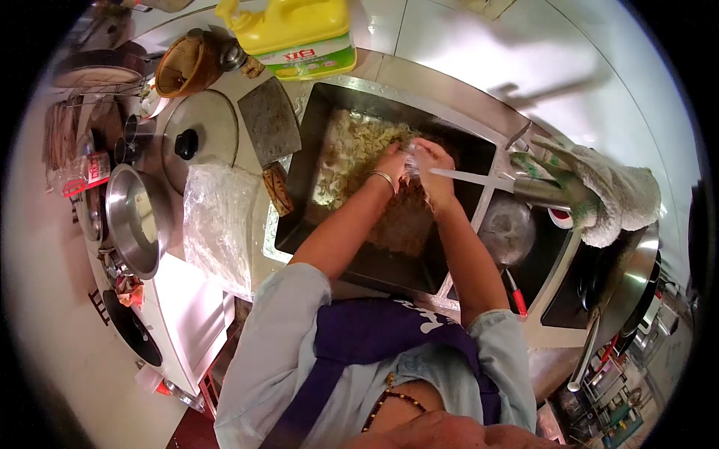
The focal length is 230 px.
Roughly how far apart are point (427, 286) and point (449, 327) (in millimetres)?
254

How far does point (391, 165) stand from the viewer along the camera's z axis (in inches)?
16.15

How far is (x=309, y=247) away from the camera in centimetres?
33.1

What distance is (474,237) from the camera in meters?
0.35

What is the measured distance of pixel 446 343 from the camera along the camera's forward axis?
0.26m

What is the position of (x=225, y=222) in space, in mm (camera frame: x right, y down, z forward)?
(-295, -34, 462)

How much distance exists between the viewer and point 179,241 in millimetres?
513

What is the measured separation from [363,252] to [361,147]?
27.7 centimetres

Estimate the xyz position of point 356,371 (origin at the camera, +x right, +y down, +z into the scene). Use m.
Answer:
(0.001, 0.125, 0.190)

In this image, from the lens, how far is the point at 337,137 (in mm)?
562

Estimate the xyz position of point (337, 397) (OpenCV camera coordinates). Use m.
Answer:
(-0.017, 0.143, 0.170)

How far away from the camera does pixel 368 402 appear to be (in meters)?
0.17

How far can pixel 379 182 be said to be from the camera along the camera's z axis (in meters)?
0.40

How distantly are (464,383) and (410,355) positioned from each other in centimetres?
7.5

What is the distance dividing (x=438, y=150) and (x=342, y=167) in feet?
0.93

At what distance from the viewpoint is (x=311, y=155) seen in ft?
1.92

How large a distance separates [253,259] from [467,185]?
502 mm
